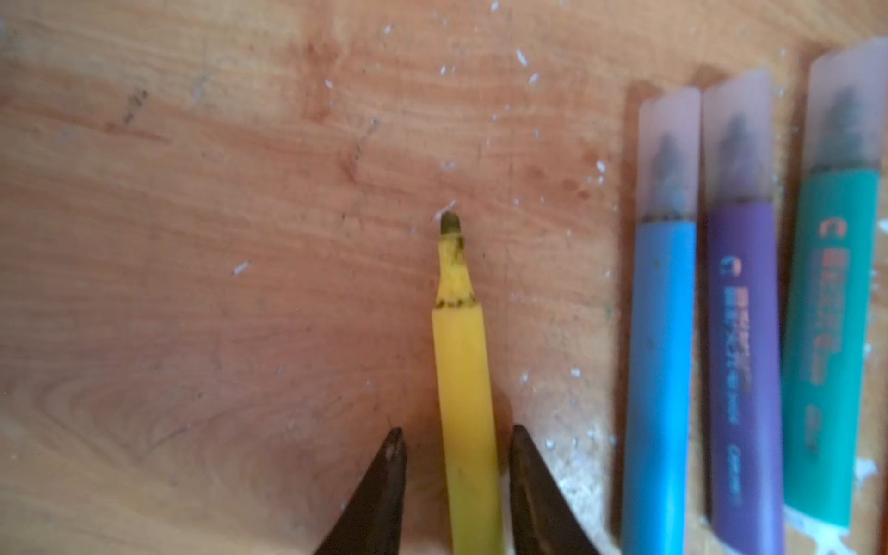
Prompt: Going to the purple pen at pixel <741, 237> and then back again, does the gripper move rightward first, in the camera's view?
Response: yes

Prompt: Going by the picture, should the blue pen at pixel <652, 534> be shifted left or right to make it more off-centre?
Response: right

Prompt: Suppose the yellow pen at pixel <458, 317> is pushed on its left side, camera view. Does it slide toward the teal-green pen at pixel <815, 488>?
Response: yes

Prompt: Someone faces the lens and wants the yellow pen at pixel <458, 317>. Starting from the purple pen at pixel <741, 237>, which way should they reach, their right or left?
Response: right

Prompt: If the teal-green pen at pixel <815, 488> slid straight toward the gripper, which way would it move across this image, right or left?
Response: left

